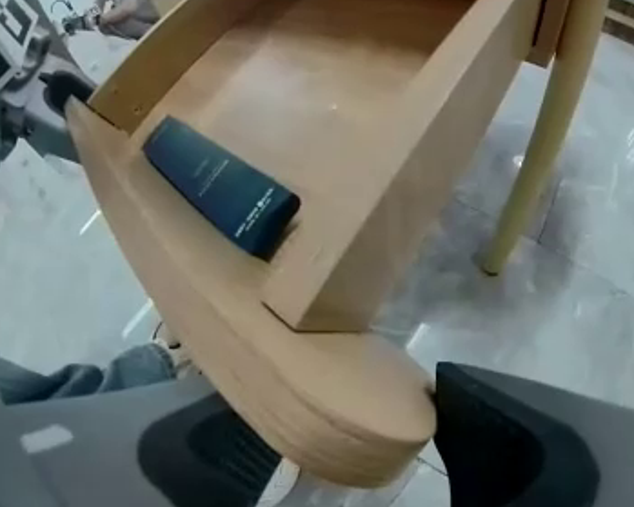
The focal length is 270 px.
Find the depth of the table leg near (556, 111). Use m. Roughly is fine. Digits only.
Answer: 0.17
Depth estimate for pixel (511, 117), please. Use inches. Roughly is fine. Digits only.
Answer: 20
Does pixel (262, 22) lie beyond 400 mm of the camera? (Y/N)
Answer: N.
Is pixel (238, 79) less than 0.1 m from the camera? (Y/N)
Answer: N.
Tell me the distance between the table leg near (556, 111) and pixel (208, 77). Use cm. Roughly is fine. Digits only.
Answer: 35
